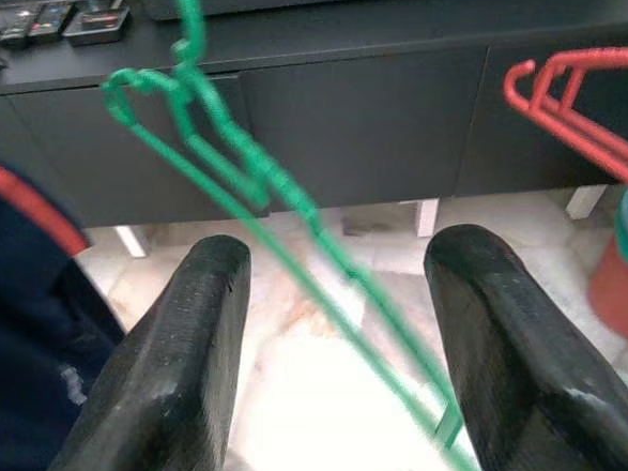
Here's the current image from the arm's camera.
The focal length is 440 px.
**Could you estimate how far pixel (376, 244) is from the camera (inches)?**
41.9 inches.

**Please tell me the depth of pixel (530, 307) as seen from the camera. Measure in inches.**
2.6 inches.

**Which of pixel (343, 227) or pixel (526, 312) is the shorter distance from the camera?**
Pixel (526, 312).

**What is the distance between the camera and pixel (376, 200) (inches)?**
34.2 inches.

